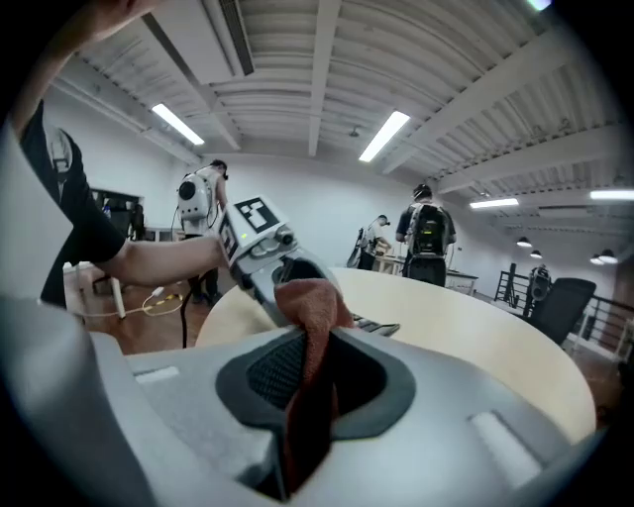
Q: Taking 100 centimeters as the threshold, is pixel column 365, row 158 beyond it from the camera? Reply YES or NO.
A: YES
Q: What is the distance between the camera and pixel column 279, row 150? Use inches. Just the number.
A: 118
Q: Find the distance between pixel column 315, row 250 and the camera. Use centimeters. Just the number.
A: 336
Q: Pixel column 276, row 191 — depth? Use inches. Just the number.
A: 124
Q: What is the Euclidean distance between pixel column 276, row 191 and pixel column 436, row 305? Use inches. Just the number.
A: 134
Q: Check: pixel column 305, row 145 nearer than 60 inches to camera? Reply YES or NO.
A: NO
